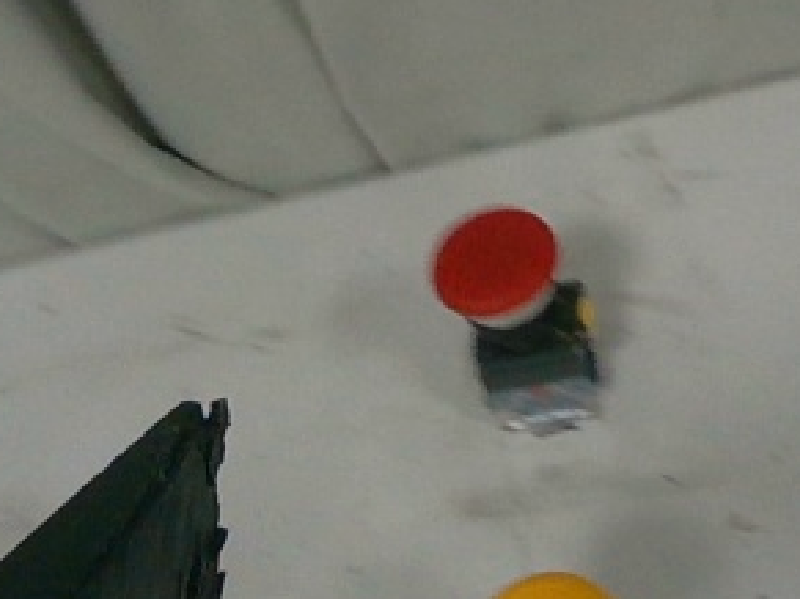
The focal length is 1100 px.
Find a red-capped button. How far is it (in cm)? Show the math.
Pixel: (496, 256)
Endpoints: (435, 263), (553, 263)
Apparent span = 553 − 435 = 118 px
True span ≈ 3.5 cm
Depth = focal length × true span ÷ apparent span = 1100 × 3.5 ÷ 118 = 32.6 cm
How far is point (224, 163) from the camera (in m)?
0.42
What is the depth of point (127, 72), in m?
0.36
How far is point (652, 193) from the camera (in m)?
0.41
